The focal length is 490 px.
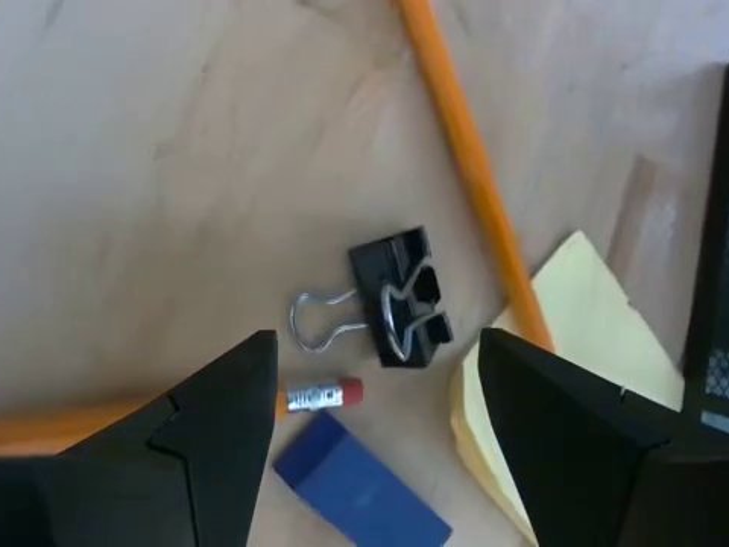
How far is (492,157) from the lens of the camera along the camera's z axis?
0.146 metres

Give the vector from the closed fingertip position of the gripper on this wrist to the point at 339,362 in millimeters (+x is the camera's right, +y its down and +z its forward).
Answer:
(-12, 5, 20)

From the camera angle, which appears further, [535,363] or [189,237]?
[189,237]

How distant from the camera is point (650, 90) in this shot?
16.9 cm

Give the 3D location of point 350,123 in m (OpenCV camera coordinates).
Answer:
(-0.004, -0.039, 0.130)

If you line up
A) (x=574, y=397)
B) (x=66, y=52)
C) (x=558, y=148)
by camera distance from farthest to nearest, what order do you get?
(x=558, y=148) → (x=66, y=52) → (x=574, y=397)

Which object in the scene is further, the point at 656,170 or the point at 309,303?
the point at 656,170

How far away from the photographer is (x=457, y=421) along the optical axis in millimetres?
139

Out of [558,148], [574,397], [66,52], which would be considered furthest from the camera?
[558,148]

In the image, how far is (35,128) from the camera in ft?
0.337

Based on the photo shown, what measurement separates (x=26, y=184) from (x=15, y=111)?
0.051ft

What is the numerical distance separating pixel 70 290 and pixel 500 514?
13.2cm

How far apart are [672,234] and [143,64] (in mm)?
172

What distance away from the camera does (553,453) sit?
0.259 feet

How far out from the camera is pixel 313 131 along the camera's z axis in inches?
4.96

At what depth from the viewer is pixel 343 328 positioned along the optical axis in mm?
129

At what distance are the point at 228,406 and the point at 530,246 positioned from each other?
110mm

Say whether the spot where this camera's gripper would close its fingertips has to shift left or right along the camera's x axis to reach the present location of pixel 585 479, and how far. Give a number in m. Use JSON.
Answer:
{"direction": "right", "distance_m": 0.025}

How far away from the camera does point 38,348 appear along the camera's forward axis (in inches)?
4.08

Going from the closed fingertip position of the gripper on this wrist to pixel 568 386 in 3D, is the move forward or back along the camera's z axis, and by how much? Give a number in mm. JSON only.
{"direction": "back", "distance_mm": 32}

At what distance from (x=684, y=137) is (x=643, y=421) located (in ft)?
0.484

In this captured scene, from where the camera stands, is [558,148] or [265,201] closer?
[265,201]

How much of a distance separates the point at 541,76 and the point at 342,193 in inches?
2.96

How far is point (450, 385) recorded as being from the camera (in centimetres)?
14.2

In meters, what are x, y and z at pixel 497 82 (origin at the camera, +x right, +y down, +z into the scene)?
(0.039, -0.056, 0.146)

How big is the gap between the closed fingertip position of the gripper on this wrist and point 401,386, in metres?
0.030

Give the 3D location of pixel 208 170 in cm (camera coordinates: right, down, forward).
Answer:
(-3.7, -2.5, 11.6)
